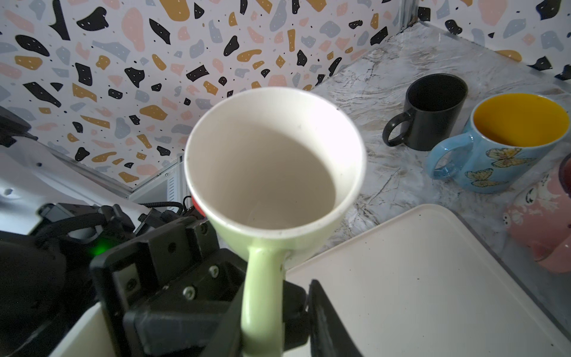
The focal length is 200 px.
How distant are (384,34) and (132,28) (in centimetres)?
67.2

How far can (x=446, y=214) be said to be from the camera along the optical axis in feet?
1.032

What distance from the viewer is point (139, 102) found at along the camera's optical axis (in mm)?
532

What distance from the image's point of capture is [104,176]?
25.44 inches

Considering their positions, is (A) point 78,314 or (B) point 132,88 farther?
(B) point 132,88

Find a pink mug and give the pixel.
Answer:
[543, 222]

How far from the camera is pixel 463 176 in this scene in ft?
1.006

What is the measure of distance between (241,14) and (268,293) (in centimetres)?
57.2

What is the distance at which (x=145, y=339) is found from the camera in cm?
9.8

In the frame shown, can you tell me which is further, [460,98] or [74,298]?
[460,98]

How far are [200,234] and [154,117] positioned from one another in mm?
558

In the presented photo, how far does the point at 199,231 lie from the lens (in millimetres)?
143

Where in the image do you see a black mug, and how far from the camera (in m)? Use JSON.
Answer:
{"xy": [432, 114], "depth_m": 0.307}

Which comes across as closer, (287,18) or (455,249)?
(455,249)

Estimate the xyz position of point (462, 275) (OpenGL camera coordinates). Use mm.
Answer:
(253, -128, -279)

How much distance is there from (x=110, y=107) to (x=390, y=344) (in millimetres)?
744

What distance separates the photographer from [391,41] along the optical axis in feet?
1.813

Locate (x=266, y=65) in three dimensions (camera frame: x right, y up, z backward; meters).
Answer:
(-0.040, 0.294, -0.568)

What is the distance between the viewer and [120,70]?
18.66 inches
